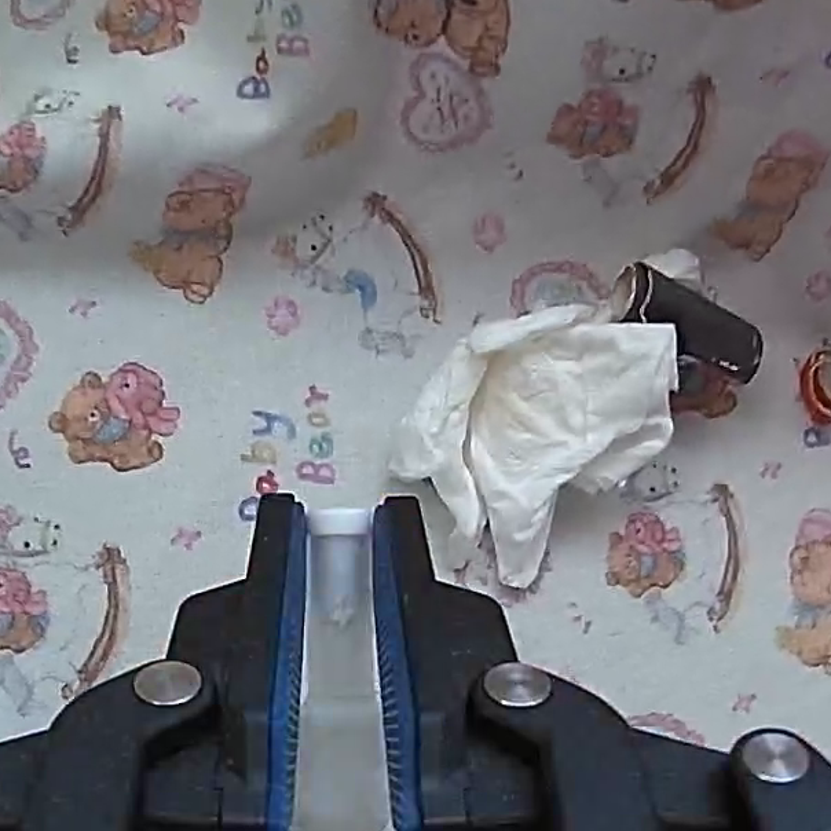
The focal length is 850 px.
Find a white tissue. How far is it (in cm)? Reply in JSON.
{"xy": [551, 399], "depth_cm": 20.3}
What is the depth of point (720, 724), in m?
0.184
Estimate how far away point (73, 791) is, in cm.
5.9
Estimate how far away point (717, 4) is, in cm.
17.9
